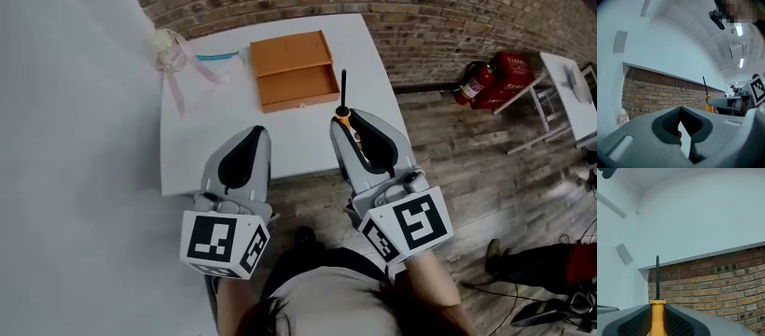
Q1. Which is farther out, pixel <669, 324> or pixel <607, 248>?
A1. Pixel <607, 248>.

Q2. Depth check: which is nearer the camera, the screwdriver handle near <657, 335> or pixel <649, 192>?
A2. The screwdriver handle near <657, 335>.

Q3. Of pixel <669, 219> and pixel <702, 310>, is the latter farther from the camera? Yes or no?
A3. No.

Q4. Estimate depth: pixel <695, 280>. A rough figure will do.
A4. 687 mm.

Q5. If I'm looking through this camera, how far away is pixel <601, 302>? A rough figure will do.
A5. 350 mm.

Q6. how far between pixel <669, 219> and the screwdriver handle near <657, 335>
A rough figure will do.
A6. 914 mm.

